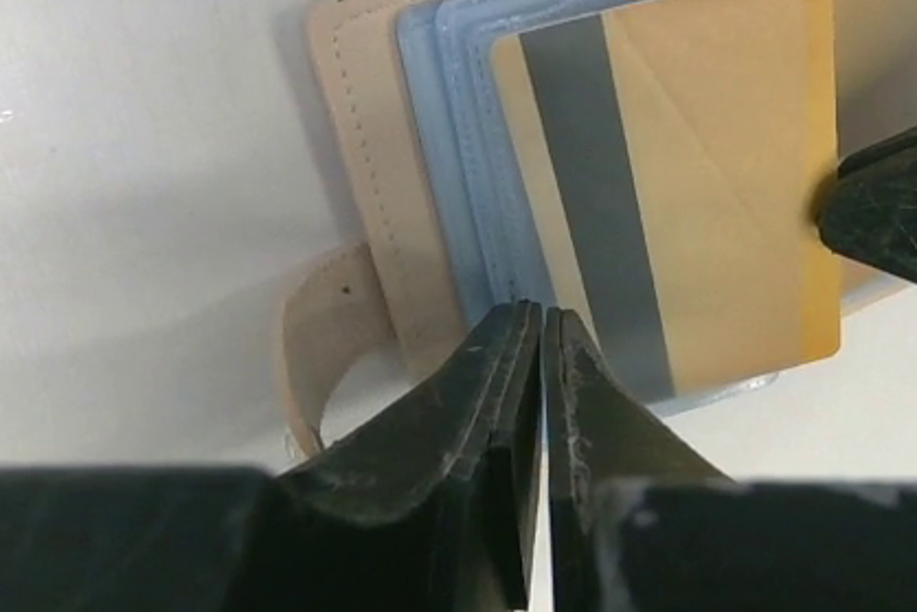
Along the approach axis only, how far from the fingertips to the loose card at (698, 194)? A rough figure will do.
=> 0.02 meters.
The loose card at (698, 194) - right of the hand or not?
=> Yep.
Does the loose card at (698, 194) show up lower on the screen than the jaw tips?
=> Nope.
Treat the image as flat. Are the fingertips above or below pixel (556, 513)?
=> Above.
